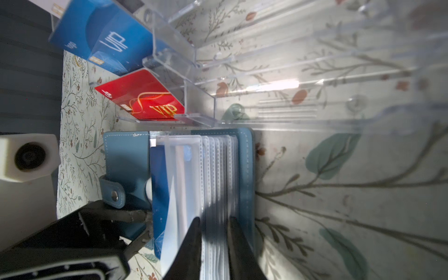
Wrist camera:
measured fingertip distance to the red VIP card near <136, 91>: 105 mm
